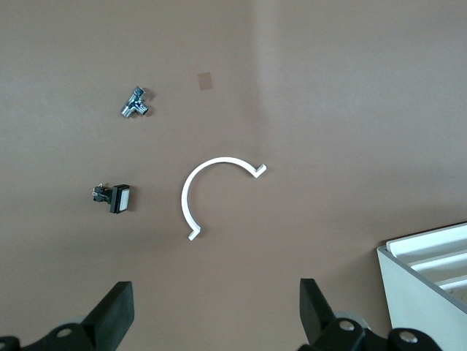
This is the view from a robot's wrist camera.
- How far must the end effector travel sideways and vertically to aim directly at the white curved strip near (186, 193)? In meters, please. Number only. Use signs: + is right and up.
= (-0.083, 0.002)
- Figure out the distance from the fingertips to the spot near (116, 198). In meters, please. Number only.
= 0.400
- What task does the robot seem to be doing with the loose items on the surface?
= Picking up or sorting small parts
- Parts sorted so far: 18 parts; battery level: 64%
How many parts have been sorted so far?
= So far, 18 parts have been sorted.
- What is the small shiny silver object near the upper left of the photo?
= A metal T-shaped fitting
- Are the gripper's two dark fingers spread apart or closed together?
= The two fingers are spread apart.
